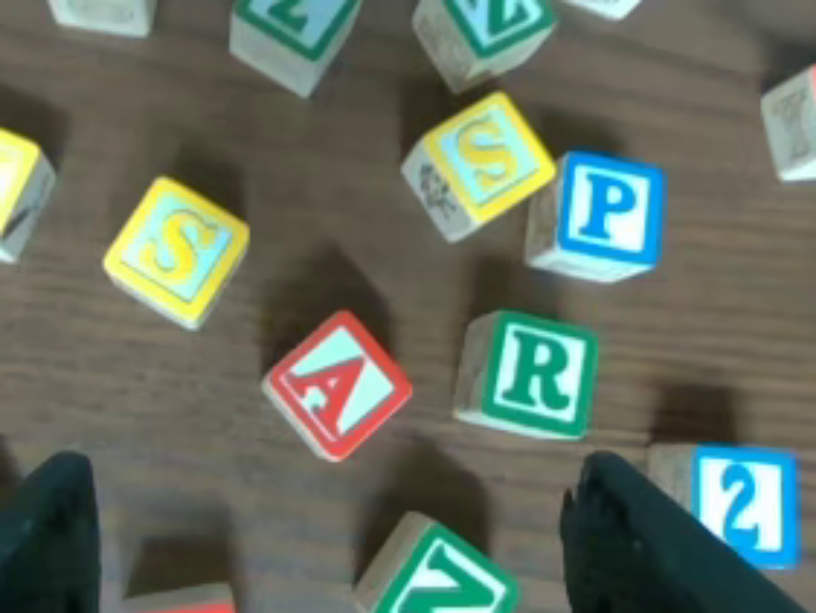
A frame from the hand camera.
Determine whether the yellow block at (x=175, y=257) must move left or right to become horizontally centred in the image.
Right.

So the gripper opens to 6 cm. Is the yellow block at (x=175, y=257) narrow enough for it? (yes/no)
Yes.

